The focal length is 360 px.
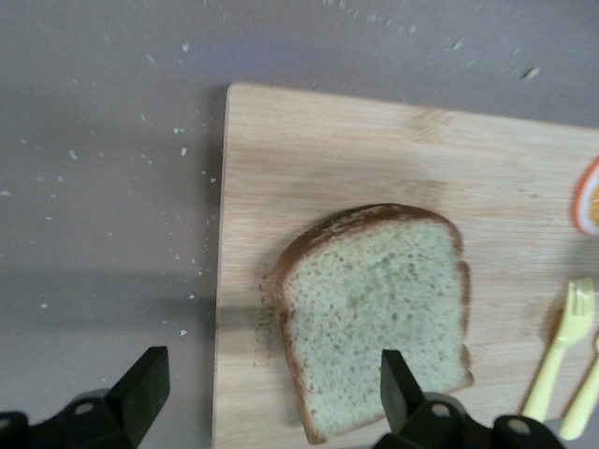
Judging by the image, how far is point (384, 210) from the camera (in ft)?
0.602

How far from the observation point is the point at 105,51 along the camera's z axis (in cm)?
14.9

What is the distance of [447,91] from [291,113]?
0.286 feet

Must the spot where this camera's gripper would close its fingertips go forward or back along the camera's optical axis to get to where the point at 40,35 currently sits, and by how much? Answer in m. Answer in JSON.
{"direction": "back", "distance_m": 0.021}

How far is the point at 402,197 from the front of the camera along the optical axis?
19.2 cm

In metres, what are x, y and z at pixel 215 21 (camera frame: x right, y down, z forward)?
(-0.037, -0.088, 0.154)

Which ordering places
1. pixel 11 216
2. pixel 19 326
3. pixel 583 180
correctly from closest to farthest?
pixel 11 216 → pixel 19 326 → pixel 583 180

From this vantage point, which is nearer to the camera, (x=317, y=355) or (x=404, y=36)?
(x=404, y=36)

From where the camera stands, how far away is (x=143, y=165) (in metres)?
0.169

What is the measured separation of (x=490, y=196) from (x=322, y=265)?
0.106 m

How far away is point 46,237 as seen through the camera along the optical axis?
17.2 centimetres

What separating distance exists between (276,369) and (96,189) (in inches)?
5.56

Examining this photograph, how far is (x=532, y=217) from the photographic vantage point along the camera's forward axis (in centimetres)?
21.5

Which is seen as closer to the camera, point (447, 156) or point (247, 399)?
point (447, 156)

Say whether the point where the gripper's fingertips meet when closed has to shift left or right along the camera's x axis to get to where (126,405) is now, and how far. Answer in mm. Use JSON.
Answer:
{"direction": "left", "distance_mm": 45}

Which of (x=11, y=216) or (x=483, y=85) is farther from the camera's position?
(x=483, y=85)

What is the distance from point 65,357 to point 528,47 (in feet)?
0.987

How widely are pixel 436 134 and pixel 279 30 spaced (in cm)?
9.1

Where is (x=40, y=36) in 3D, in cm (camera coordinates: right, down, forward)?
(-10.4, -7.5, 14.3)

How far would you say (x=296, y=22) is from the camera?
16.1 cm

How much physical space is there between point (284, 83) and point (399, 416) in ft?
0.476

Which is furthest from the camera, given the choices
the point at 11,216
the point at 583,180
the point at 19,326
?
the point at 583,180

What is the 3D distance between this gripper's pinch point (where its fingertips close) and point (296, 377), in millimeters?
49

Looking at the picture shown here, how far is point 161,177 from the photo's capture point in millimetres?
173

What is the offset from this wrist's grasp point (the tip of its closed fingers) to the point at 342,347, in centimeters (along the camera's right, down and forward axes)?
(3.3, 0.8, 3.8)

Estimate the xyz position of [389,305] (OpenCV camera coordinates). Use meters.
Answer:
(0.048, 0.044, 0.198)

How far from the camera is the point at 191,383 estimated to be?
0.737 feet
